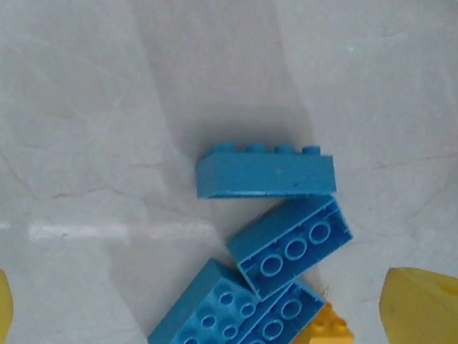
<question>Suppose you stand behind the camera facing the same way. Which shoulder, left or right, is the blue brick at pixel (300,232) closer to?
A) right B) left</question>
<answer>A)</answer>
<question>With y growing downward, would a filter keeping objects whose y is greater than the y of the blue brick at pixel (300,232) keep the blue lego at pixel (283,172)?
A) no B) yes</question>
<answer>A)</answer>
